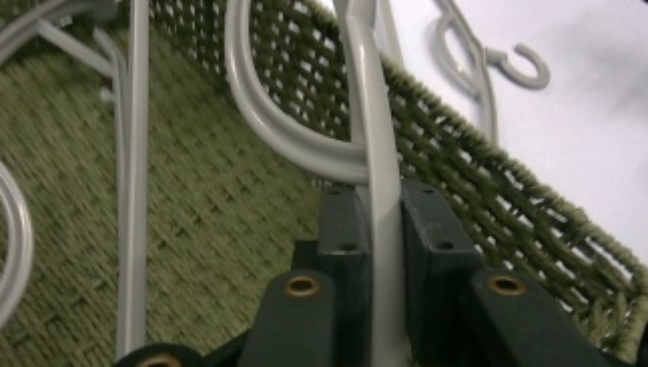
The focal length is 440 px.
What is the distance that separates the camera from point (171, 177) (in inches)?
10.93

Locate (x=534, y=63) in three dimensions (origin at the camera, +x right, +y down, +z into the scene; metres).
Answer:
(0.225, -0.128, 0.455)

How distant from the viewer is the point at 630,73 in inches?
19.66

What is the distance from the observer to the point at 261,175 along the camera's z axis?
29.3 cm

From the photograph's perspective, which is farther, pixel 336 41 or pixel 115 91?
pixel 115 91

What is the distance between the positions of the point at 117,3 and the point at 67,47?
0.06 meters

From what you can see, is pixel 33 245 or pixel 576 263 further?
pixel 33 245

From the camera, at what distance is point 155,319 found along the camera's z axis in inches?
9.06

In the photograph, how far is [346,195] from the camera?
0.339ft

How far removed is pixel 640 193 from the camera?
0.38m

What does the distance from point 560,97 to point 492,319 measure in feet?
1.47

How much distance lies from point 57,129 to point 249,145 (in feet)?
0.39

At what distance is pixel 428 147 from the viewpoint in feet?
0.71

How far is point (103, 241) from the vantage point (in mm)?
247

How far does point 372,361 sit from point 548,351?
40 mm

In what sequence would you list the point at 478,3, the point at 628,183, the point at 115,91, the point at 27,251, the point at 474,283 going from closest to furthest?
1. the point at 474,283
2. the point at 27,251
3. the point at 115,91
4. the point at 628,183
5. the point at 478,3

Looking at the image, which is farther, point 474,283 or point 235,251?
point 235,251

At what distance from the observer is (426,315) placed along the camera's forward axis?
0.08 metres

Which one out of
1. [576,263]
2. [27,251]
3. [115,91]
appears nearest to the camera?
[576,263]

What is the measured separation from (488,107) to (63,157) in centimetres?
33.3

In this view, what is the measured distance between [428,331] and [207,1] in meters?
0.27

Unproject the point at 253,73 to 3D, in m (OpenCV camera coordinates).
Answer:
(-0.019, -0.031, 0.122)

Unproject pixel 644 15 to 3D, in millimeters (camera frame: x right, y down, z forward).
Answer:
(454, -238, 594)
